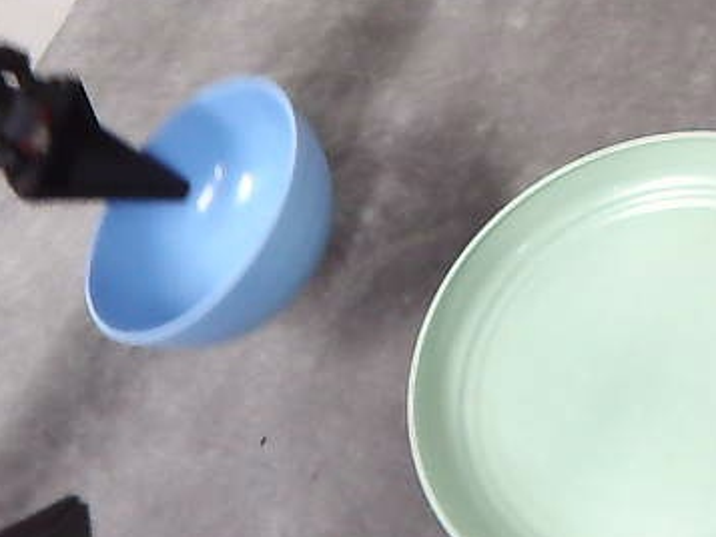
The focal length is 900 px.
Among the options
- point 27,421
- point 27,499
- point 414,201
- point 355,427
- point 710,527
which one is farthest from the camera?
point 27,421

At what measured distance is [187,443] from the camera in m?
0.492

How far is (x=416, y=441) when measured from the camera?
371 mm

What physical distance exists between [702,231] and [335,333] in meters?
0.191

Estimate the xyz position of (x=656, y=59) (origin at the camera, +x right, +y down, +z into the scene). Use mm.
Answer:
(144, -101, 431)

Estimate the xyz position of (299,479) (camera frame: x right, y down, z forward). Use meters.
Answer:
(-0.028, 0.102, 0.434)

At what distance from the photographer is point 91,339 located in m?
0.593

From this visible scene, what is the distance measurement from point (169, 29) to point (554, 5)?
355mm

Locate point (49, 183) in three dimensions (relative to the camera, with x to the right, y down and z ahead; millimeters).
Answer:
(-140, -39, 427)

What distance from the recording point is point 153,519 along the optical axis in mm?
480

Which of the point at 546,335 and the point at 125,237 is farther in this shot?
the point at 125,237

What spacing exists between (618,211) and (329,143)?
0.211 metres

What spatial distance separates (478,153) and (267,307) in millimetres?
141

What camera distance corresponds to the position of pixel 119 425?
1.751 ft

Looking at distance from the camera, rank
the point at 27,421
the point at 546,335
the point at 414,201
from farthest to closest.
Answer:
the point at 27,421 → the point at 414,201 → the point at 546,335

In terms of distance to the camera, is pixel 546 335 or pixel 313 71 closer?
pixel 546 335

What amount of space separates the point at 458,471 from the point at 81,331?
1.071 feet

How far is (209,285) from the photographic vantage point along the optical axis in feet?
1.568

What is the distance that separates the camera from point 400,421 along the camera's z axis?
0.417 meters

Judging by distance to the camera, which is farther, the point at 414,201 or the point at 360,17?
the point at 360,17

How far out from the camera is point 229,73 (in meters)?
0.650

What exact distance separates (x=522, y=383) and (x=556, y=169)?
4.54 inches

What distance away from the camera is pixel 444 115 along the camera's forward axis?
1.640 ft
